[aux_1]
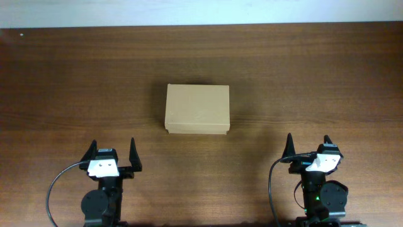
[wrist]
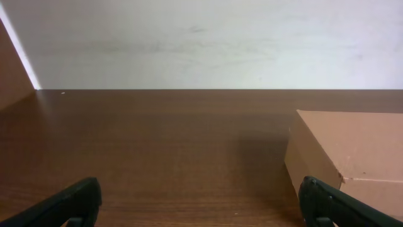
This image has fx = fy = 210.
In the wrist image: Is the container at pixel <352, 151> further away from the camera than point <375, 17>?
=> no
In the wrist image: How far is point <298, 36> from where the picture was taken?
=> 21.5 in
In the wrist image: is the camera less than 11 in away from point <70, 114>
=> no
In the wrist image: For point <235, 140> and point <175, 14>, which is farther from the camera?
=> point <175, 14>
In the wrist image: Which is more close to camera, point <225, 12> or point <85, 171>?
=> point <85, 171>
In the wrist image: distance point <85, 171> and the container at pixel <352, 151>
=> 15.0 in
